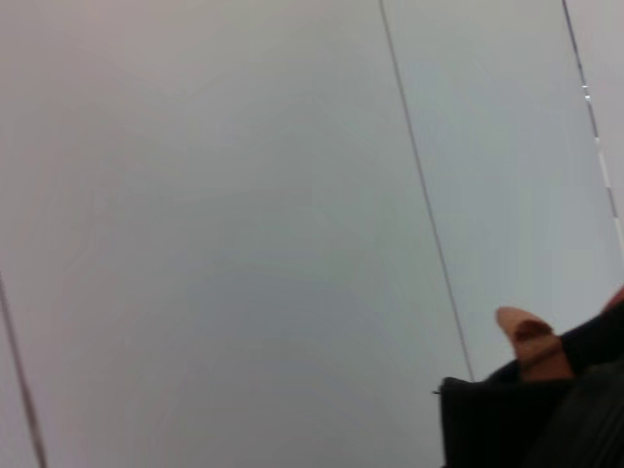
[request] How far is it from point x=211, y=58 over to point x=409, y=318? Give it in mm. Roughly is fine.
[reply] Approximately 294mm
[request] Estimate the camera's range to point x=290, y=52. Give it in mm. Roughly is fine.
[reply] Approximately 514mm
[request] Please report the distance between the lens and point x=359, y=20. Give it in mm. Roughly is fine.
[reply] Approximately 574mm
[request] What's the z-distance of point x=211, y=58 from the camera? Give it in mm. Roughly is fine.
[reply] Approximately 462mm
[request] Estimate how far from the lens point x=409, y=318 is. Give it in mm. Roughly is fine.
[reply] Approximately 564mm
